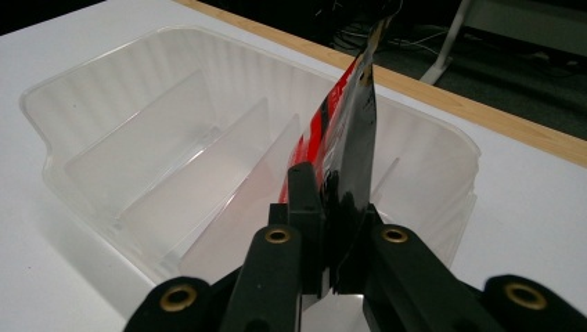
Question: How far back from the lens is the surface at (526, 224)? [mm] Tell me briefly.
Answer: About 232 mm from the camera.

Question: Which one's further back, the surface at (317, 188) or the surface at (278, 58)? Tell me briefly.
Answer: The surface at (278, 58) is the more distant one.

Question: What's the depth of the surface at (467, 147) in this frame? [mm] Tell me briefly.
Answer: That's 154 mm.

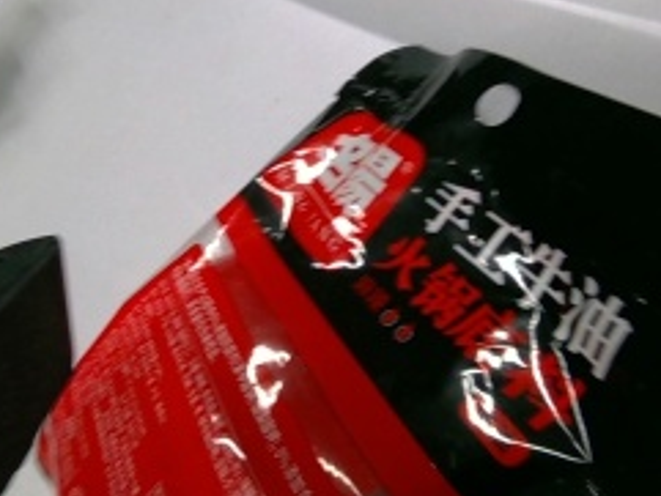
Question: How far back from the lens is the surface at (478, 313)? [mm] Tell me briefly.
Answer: About 102 mm from the camera.

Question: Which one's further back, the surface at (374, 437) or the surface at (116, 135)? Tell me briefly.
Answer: The surface at (116, 135) is the more distant one.

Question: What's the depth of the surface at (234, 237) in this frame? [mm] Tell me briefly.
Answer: That's 133 mm.

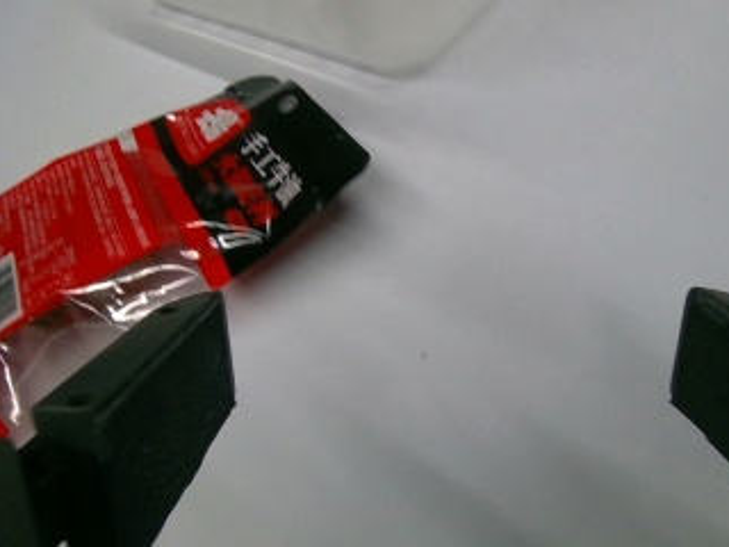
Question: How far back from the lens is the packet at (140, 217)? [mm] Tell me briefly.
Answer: About 181 mm from the camera.

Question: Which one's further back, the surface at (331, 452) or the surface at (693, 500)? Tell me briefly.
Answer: The surface at (331, 452) is the more distant one.

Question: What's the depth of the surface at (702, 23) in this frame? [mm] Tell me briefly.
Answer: That's 193 mm.

